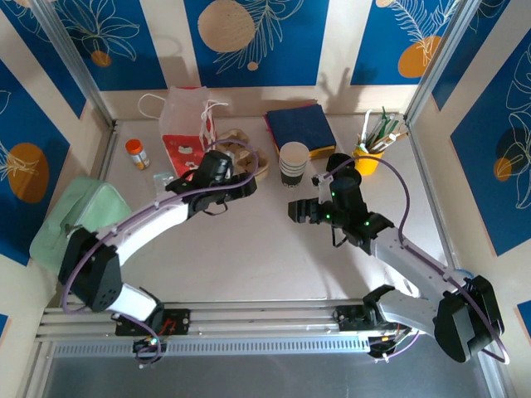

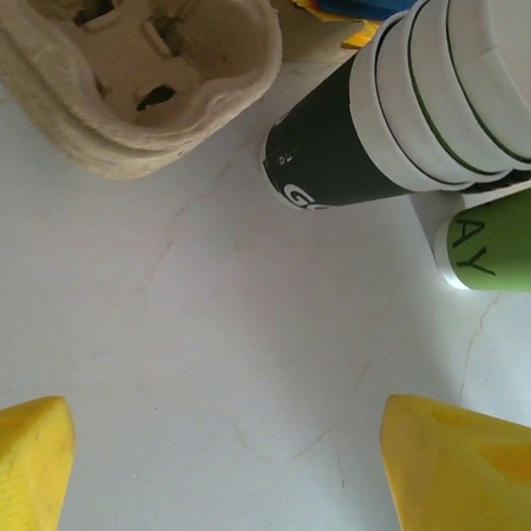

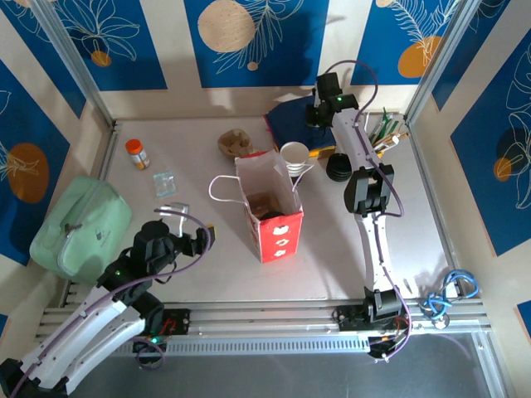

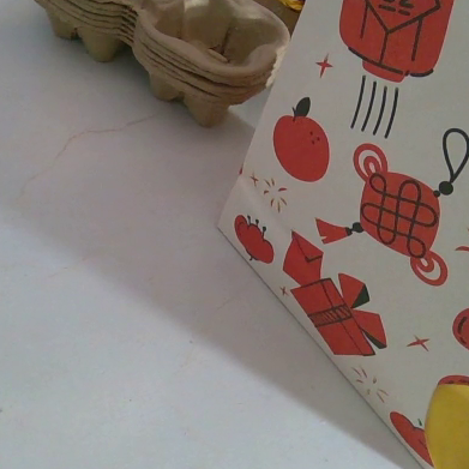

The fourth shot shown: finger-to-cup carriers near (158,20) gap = 0.323 meters
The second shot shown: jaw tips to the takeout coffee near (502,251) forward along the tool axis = 0.218 meters
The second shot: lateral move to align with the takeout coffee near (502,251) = right: 0.193 meters
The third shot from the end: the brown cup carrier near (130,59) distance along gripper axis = 0.163 meters
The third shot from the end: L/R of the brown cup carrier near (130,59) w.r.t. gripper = left
